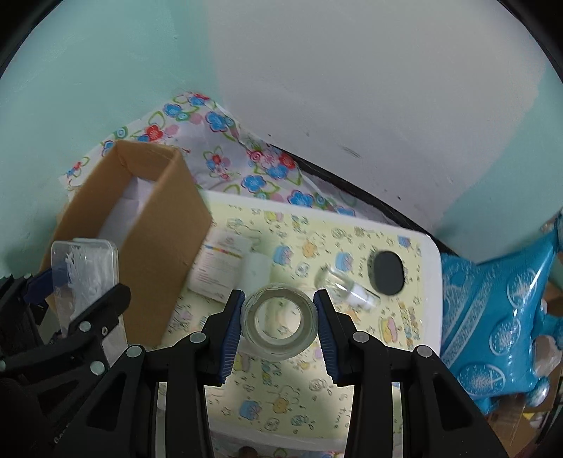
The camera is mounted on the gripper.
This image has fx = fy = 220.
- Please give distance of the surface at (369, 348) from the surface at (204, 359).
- 59mm
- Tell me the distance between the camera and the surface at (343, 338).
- 76mm
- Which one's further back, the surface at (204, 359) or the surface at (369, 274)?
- the surface at (369, 274)
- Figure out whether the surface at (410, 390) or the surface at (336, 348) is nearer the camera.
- the surface at (410, 390)
